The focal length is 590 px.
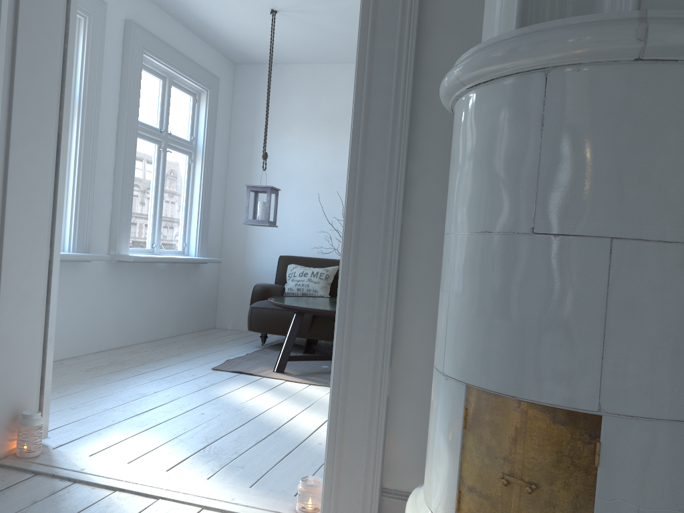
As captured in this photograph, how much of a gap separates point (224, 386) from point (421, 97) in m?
2.51

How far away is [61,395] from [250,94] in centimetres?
398

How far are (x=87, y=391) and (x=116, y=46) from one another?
8.53 feet

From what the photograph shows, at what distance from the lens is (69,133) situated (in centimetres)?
404

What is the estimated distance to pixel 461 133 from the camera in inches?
52.3

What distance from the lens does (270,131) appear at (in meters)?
6.18

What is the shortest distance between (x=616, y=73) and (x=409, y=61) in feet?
2.55

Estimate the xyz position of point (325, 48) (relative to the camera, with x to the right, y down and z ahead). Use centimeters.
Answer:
(-15, -207, 559)

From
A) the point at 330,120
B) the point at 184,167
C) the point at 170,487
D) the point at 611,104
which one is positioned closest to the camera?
the point at 611,104

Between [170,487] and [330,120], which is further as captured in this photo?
[330,120]

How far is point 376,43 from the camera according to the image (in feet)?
5.79

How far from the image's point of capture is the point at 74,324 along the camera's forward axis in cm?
423

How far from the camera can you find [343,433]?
179cm

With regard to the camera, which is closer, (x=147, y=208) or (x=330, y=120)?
(x=147, y=208)

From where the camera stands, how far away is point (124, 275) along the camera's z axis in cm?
475

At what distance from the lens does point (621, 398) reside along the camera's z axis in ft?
3.45

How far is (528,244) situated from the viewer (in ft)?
3.71

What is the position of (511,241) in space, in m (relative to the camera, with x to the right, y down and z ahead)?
(0.33, -0.05, 1.16)

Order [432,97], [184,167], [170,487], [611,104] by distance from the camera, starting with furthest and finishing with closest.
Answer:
[184,167] → [170,487] → [432,97] → [611,104]

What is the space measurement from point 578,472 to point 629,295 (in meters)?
0.33

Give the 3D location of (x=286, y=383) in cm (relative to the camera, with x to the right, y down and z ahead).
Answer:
(-37, 77, 396)

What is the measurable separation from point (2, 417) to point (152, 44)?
3458 mm

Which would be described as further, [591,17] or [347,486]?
[347,486]
